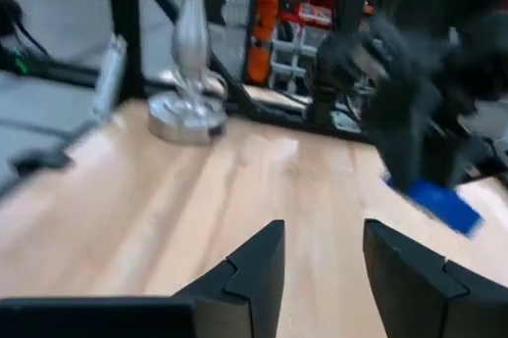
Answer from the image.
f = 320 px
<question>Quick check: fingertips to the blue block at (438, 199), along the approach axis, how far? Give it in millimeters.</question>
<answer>Approximately 105 mm.</answer>
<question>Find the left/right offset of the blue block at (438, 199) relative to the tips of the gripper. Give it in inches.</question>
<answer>Approximately 3.6 in right.</answer>
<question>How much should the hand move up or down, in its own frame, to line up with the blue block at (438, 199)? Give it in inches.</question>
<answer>Go 1.4 in down.</answer>
